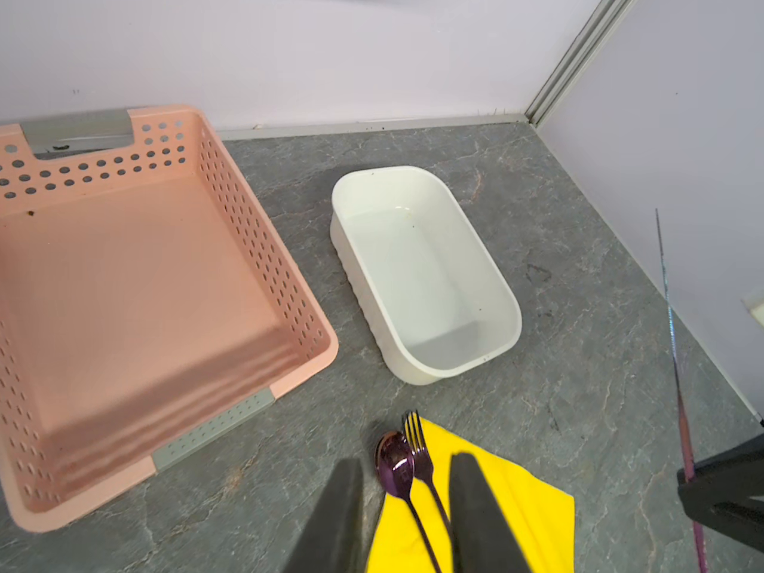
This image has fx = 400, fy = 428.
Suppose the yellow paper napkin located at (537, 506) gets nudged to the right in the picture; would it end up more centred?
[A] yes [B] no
[B]
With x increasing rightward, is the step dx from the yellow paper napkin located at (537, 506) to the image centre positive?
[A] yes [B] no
[B]
